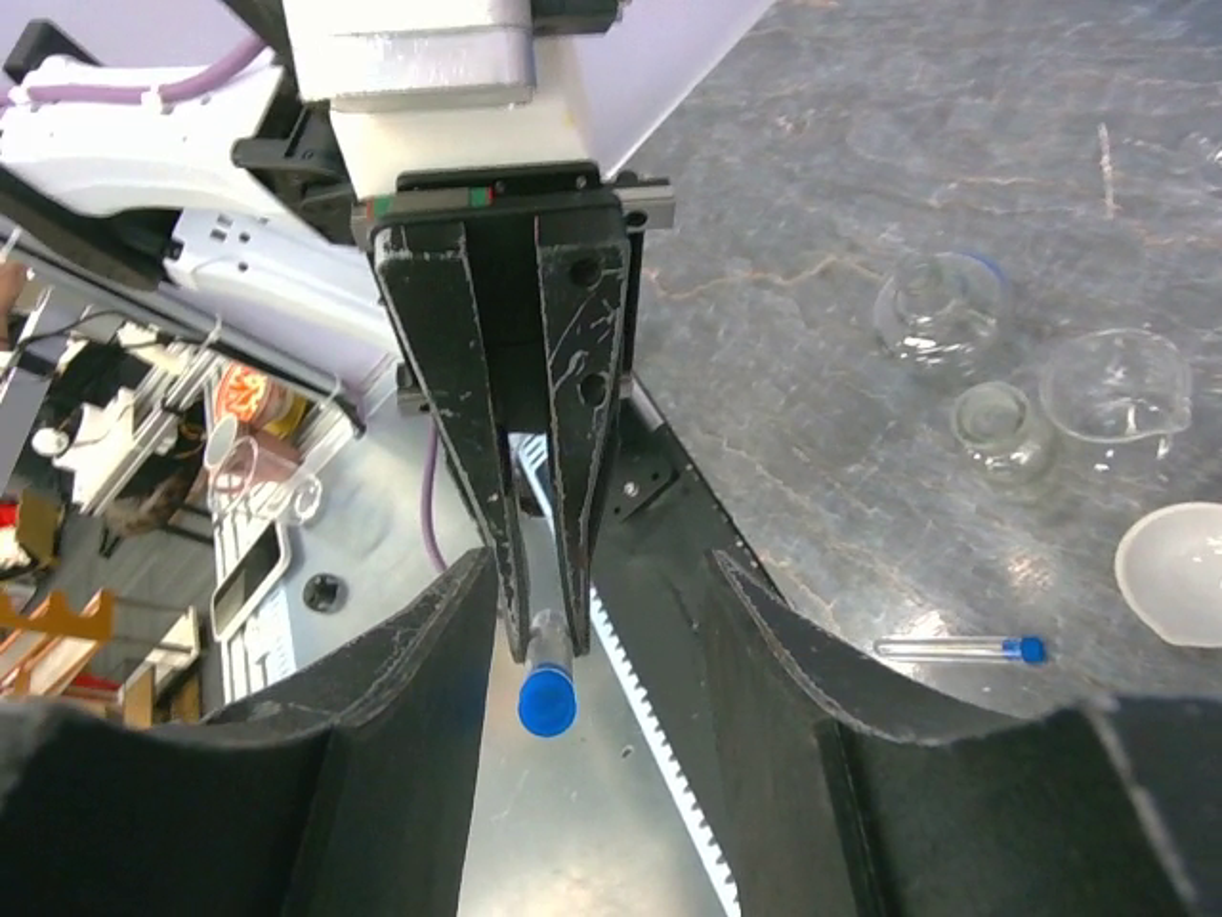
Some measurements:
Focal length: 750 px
Compare the depth of the cap and the round flask. Which is farther?

round flask

In the real world, how wide is the round flask (centimetres)? Leave out the unit.

8.1

Please give distance of the round flask at (940, 306) from the cap at (547, 702). In centimetres, please. Leave out the unit.

41.1

